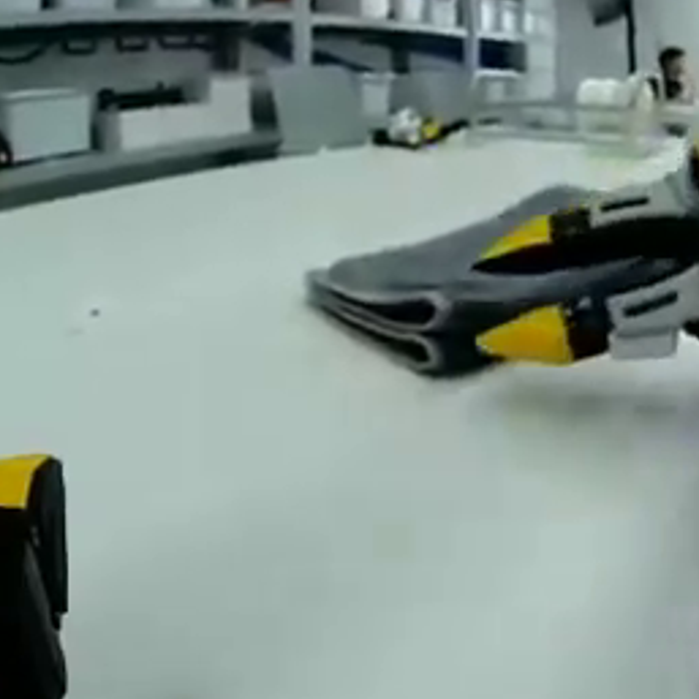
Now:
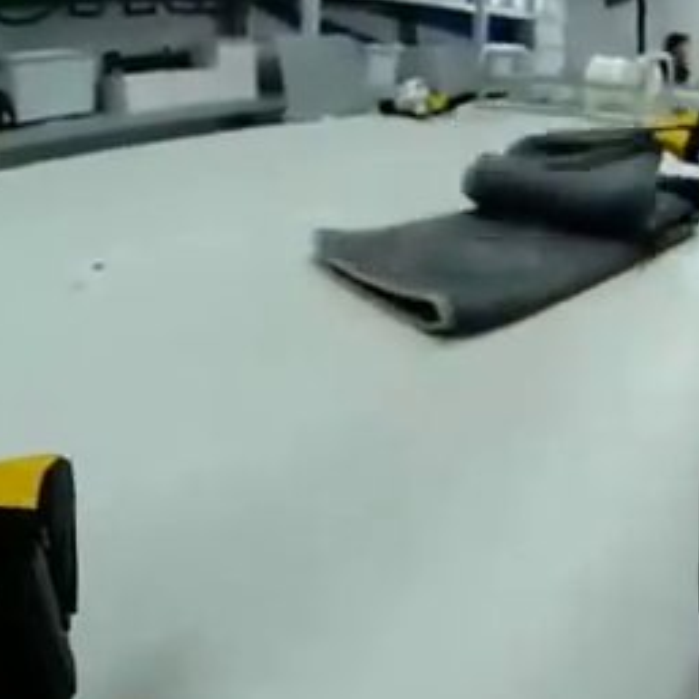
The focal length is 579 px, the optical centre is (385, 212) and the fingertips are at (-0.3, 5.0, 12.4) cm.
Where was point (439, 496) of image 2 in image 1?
[436, 534]
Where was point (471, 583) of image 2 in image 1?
[473, 615]
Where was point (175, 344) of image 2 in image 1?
[174, 390]
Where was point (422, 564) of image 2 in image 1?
[423, 599]
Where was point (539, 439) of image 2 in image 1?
[537, 476]
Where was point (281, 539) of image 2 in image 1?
[282, 580]
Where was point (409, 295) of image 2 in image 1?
[400, 336]
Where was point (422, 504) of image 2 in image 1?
[420, 542]
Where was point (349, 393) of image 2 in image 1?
[344, 435]
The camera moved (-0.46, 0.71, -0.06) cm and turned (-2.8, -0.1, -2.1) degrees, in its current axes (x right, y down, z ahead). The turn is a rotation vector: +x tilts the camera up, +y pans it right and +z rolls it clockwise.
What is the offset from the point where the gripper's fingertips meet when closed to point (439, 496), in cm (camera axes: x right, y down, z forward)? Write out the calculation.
Match in image 1: (436, 534)
Lens distortion: noticeable, but triangulation still works here
Corrected for the turn = (436, 534) rotated by (2.8, 0.1, 2.1) degrees = (425, 500)
Shift in x = 425 - 439 = -14 px
Pixels from centre = 425 - 385 = 40 px
Depth = (focal length * move right - pixels from centre * move ahead) / shift = (579 * (-0.46) - 40 * (-0.06)) / (-14) = (-266.34 - (-2.4)) / (-14) = -263.94 / (-14) = 18.9 cm
Right of the camera ~ 1.9 cm
Down from the camera ~ 10.2 cm
From the fingertips = (right, down, depth) - fingertips = (1.9, 10.2, 18.9) - (-0.3, 5.0, 12.4) = (2.2, 5.2, 6.5) cm
Between the fingers? no
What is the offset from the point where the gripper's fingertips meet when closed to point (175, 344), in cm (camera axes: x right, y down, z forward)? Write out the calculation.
Match in image 1: (174, 390)
Lens distortion: too large to triangulate
Depth ~ 29.7 cm
Right of the camera ~ -11.5 cm
Down from the camera ~ 7.2 cm
From the fingertips = (right, down, depth) - fingertips = (-11.5, 7.2, 29.7) - (-0.3, 5.0, 12.4) = (-11.2, 2.2, 17.3) cm
Between the fingers? no
